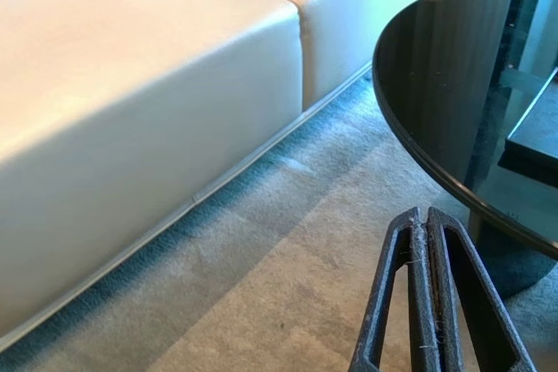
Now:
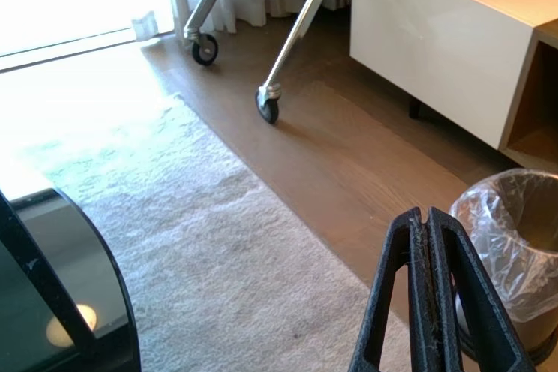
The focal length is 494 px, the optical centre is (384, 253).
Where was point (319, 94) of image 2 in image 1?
hidden
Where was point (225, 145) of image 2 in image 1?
hidden
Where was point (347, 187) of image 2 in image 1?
hidden
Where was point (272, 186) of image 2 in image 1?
hidden
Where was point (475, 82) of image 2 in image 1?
out of view
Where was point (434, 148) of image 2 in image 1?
out of view
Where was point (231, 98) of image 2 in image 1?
hidden
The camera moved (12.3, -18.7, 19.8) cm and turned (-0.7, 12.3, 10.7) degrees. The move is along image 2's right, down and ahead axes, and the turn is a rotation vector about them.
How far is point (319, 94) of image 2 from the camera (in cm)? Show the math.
In image 1: hidden, so can't triangulate
Depth by eye ≈ 154.3 cm
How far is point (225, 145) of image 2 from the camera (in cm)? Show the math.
In image 1: hidden, so can't triangulate
Depth by eye ≈ 132.9 cm
